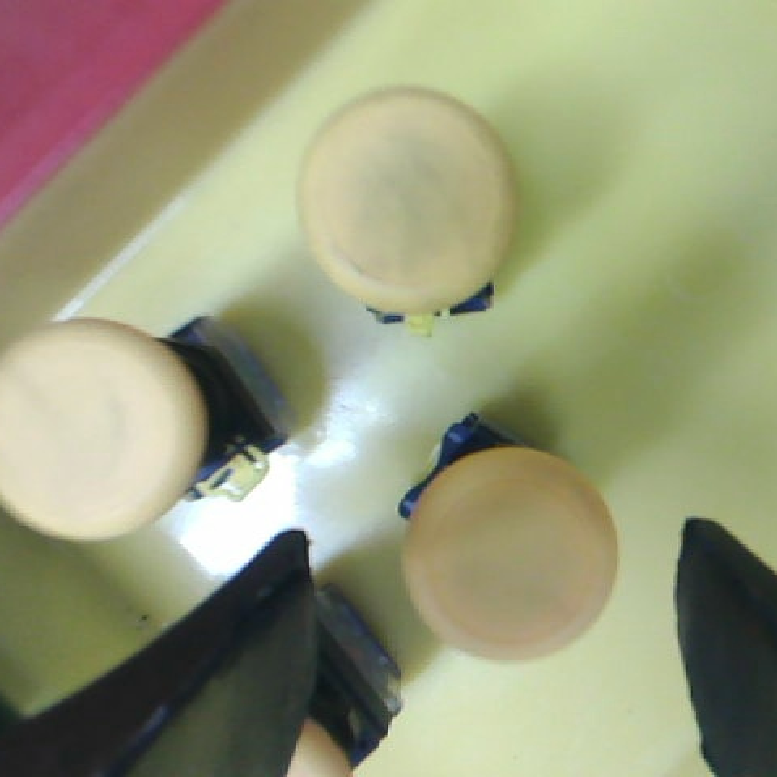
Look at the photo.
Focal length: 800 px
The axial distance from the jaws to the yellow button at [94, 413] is 2.8 centimeters.
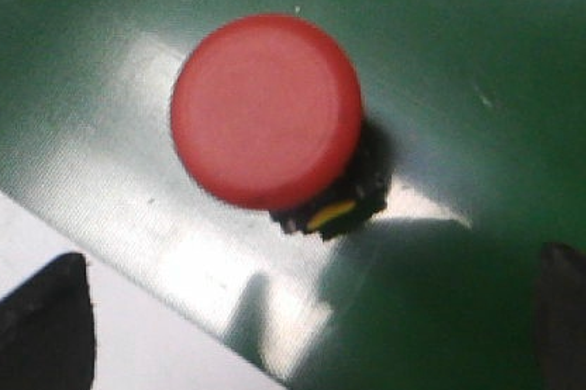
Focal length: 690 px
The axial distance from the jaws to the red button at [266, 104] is 1.8 centimeters.
